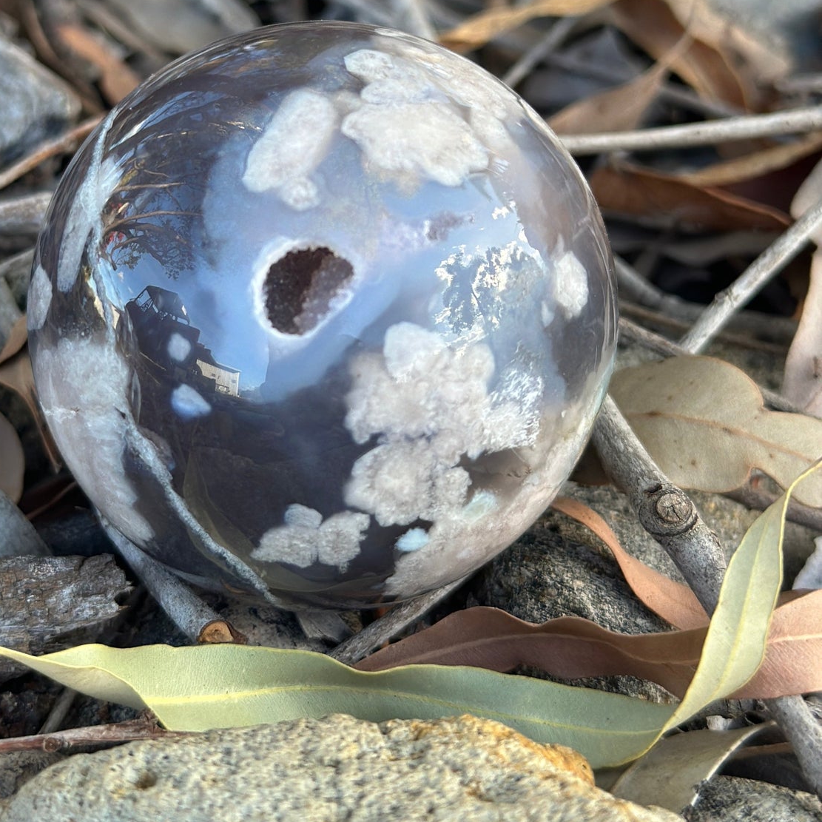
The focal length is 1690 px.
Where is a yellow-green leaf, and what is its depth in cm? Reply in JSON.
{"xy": [409, 691], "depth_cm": 17.7}
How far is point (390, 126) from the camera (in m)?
0.169
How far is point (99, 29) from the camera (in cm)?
28.9
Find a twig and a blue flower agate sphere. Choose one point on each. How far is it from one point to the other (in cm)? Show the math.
Twig: at (661, 504), depth ≈ 18.6 cm
Blue flower agate sphere: at (322, 314), depth ≈ 16.2 cm
Gap across the image ≈ 4.3 cm
Depth gap = 18.6 - 16.2 = 2.4 cm
Straight-line distance = sqrt(gap across the image^2 + depth gap^2) = sqrt(4.3^2 + 2.4^2) = 4.9 cm
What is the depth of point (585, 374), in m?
0.176
